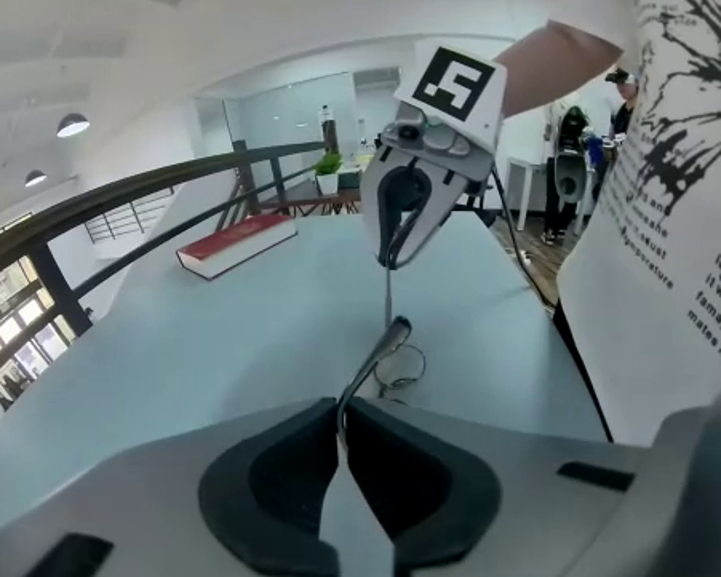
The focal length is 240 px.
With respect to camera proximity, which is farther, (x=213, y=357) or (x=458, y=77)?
(x=213, y=357)

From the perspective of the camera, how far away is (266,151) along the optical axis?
1.340 m

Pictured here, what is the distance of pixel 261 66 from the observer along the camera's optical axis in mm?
2603

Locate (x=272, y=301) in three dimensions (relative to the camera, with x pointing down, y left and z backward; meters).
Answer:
(0.021, 0.143, -0.376)

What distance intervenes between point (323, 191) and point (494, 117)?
3.795ft

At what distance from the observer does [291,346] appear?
287 mm

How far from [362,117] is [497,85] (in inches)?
214.53

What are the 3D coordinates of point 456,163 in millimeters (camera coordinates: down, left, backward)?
(-106, -83, -186)

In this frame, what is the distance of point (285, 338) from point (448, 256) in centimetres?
33.5

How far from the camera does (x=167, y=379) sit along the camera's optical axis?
0.242m

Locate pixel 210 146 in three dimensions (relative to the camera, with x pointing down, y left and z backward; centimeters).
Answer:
(-281.9, 291.7, -378.3)

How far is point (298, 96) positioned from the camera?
3.998 m

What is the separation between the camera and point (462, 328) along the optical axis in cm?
29.0

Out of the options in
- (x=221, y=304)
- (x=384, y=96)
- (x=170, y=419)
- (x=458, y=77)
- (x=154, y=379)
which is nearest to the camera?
(x=458, y=77)

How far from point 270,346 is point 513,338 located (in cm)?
30.2

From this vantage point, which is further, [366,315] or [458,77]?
[366,315]

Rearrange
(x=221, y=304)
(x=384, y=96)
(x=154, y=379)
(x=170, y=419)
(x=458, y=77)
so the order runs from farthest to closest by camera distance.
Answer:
1. (x=384, y=96)
2. (x=221, y=304)
3. (x=154, y=379)
4. (x=170, y=419)
5. (x=458, y=77)

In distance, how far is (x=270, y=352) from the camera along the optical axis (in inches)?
11.02

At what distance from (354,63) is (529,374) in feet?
17.168

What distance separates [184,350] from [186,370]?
0.043m

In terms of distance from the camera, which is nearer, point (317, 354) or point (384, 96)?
point (317, 354)

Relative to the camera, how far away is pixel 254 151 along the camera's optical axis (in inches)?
48.34

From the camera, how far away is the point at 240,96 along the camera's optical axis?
3.915 metres
